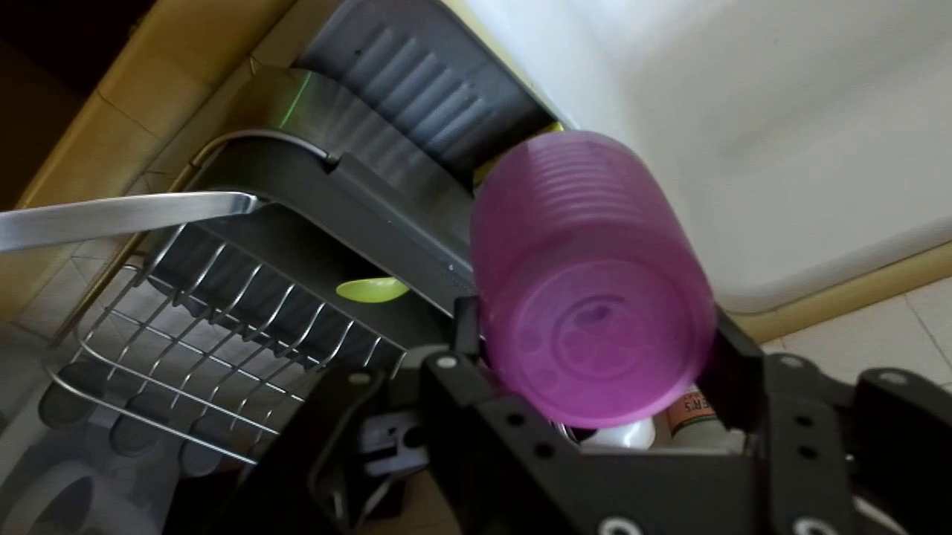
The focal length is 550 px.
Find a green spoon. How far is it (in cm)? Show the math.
Position in the image: (372, 290)
Edges: (337, 295), (407, 286)
Span in pixels = sqrt((407 - 337)^2 + (295 - 286)^2) = 71 px
Physical span ≈ 3.8 cm
Distance from the camera = focal length * physical span / span in pixels = 550 * 3.8 / 71 = 29.4 cm
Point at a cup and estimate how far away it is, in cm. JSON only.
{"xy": [587, 319], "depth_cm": 14.0}
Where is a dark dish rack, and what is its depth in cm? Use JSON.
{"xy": [356, 215], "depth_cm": 27.8}
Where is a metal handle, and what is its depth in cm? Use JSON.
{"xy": [127, 215], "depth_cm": 22.5}
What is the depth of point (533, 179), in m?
0.162
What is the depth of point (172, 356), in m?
0.521
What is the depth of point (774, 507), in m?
0.072
